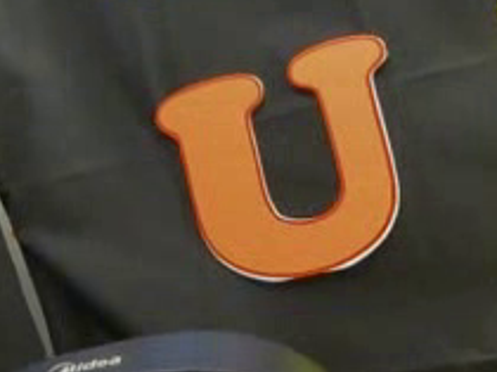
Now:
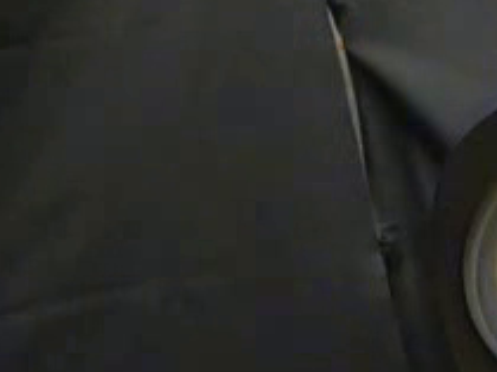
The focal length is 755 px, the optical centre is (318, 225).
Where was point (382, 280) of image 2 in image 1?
out of view
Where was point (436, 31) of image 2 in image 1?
[97, 213]
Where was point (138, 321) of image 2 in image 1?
out of view
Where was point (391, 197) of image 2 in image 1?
out of view
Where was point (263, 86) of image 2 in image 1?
out of view
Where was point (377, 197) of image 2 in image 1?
out of view
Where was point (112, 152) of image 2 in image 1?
out of view
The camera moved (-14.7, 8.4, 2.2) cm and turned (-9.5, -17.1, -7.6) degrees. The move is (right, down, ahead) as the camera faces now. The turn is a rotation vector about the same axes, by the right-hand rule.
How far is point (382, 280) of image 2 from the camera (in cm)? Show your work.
Match in image 1: out of view, so can't triangulate
Depth by eye ≈ 113.9 cm
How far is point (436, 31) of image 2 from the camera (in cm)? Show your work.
Match in image 1: (97, 213)
Lens distortion: too large to triangulate
Depth by eye ≈ 99.6 cm
